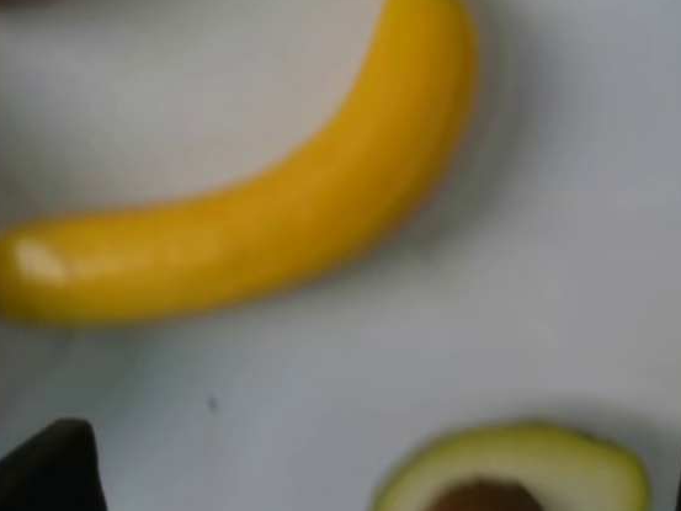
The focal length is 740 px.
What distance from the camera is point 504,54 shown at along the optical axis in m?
0.234

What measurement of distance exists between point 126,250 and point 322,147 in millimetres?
62

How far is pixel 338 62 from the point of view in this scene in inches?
9.47

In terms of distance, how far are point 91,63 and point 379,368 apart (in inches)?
5.51

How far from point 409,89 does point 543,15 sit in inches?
2.18

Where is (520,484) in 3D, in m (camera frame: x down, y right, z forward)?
(0.068, 0.053, 0.220)

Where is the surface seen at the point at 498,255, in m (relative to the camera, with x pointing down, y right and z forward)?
(0.000, 0.052, 0.243)

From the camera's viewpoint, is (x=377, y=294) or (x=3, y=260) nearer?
(x=3, y=260)

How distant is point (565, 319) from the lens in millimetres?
243

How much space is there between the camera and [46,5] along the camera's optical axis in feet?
0.816

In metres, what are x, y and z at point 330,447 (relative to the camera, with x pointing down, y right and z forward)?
(0.067, -0.003, 0.259)

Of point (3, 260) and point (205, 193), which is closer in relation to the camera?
point (3, 260)

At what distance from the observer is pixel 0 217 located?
0.261 meters

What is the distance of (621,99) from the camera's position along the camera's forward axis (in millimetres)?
232

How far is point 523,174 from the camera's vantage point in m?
0.238

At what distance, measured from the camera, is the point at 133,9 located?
0.246m

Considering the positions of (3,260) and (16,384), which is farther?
(16,384)

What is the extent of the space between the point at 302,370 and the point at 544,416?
3.28 inches

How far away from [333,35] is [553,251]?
0.100 metres

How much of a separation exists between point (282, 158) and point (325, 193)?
38 millimetres

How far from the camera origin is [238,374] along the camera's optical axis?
0.259 m
